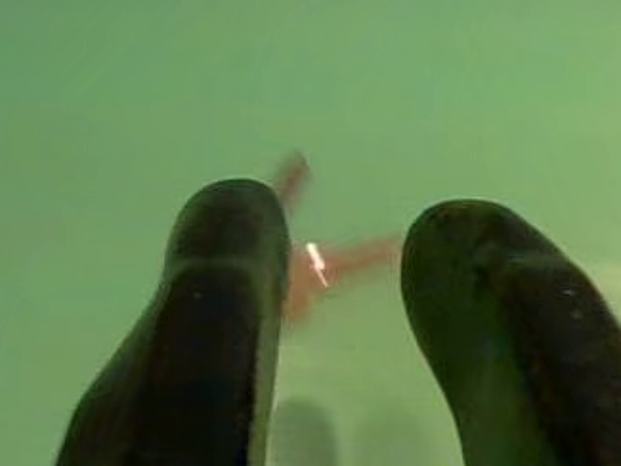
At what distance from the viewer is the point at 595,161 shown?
188 millimetres

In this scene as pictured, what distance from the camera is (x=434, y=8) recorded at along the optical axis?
0.731 feet

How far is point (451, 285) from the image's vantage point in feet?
0.29

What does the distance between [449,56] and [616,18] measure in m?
0.05

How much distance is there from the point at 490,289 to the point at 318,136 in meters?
0.12

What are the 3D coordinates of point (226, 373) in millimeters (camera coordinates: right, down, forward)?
(-7, 11, 64)

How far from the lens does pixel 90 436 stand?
0.208ft

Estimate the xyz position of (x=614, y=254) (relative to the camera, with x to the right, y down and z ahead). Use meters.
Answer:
(0.067, 0.005, 0.173)

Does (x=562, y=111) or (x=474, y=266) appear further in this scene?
(x=562, y=111)

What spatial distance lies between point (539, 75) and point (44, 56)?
0.466 ft

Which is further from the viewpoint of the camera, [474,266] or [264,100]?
[264,100]

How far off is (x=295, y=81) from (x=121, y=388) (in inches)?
6.18

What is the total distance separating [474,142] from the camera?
0.19m

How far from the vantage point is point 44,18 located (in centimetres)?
23.6

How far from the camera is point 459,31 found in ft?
0.71

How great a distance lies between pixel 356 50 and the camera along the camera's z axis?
0.708 ft

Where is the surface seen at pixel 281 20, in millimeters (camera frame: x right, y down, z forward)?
(-9, -63, 226)

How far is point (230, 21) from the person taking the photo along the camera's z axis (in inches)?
8.94

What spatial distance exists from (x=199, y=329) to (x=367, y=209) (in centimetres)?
12.1
